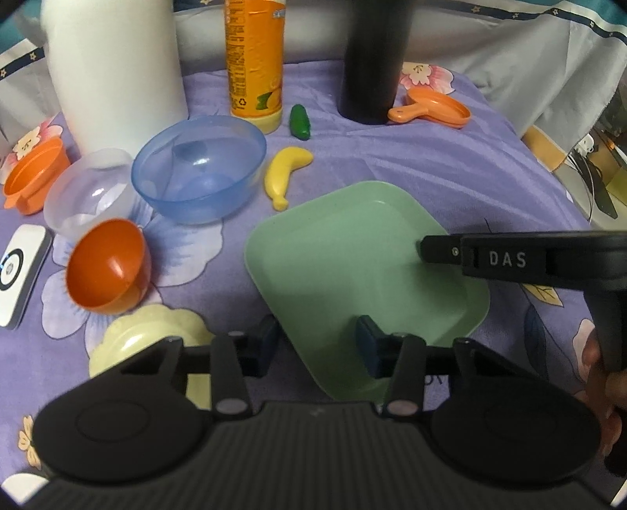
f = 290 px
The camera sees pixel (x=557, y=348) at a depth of 0.160 m.
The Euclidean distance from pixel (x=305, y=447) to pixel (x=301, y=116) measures 0.282 m.
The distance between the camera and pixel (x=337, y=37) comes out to 0.319 m.
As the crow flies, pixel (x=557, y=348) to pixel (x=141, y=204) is 0.362 m.
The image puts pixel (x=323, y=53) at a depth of 0.339 m.
